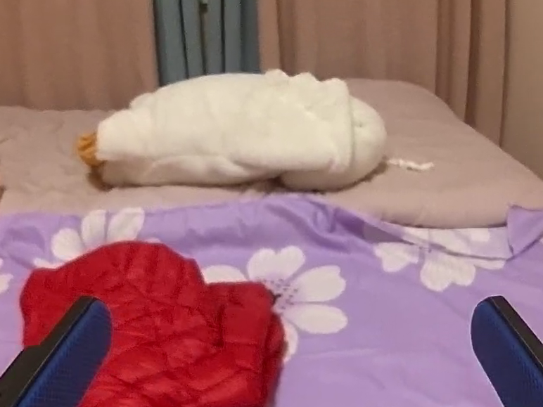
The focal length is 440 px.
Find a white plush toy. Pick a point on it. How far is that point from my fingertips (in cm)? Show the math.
Where the fingertips would meet: at (302, 301), depth ≈ 12.9 cm
White plush toy: at (220, 128), depth ≈ 72.8 cm
Forward = object depth − fingertip depth = 72.8 − 12.9 = 59.9 cm
Right of the fingertips ≈ -13.3 cm
Down from the fingertips ≈ -12.4 cm
Straight-line distance = √(forward² + right² + down²) = √(59.9² + (-13.3)² + (-12.4)²) = 62.6 cm
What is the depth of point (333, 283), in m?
0.58
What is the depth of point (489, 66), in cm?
136.8
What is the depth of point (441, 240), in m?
0.67
